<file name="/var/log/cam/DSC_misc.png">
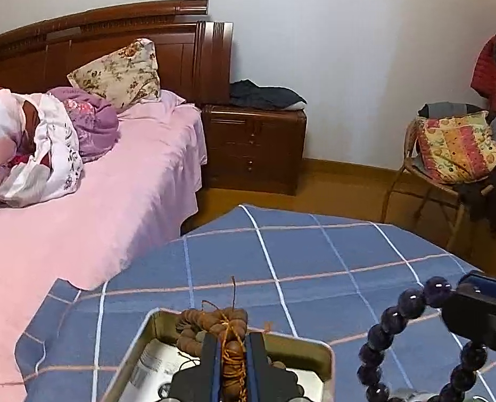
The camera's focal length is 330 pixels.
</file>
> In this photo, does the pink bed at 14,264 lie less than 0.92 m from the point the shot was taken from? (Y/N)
Y
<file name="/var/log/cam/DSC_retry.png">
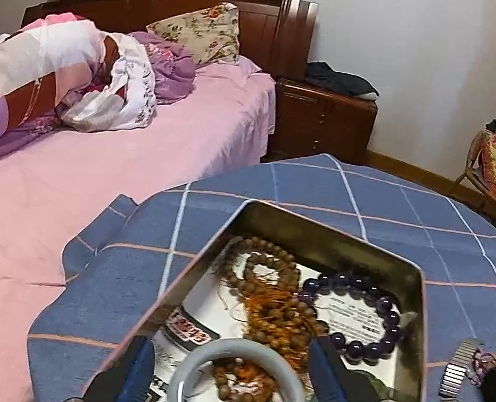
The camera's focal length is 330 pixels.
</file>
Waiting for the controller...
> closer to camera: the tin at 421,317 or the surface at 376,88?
tin at 421,317
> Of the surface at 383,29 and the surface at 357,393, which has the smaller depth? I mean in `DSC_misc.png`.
surface at 357,393
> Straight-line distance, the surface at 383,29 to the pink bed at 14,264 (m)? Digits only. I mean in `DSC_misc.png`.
2.167
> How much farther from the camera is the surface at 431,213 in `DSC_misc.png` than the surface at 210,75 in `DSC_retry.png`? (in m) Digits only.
0.238
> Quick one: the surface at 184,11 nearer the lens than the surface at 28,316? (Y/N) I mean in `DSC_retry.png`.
N
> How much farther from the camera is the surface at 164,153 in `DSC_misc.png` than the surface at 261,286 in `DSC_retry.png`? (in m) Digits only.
0.883
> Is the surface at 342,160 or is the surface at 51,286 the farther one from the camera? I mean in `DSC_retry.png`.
surface at 342,160
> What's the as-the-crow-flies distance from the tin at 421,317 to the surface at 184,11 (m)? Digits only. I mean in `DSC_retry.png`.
1.902
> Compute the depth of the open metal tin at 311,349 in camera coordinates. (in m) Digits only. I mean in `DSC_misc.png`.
0.229
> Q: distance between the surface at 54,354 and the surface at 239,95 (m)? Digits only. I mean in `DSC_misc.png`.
1.697
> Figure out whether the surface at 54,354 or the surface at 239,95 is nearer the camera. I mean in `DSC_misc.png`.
surface at 54,354
